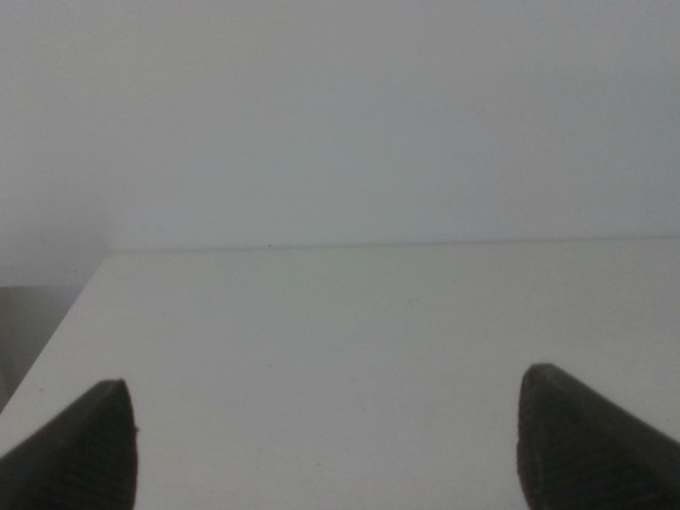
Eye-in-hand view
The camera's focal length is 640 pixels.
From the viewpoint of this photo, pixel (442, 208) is 25.3 in away.
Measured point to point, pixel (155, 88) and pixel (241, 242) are 6.7 in apart.
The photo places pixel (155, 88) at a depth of 23.0 in.
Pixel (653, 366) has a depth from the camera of 18.2 in.
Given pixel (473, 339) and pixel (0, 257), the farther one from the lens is pixel (0, 257).
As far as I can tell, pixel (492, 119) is 23.8 in from the camera.
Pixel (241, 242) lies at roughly 25.7 in from the camera.
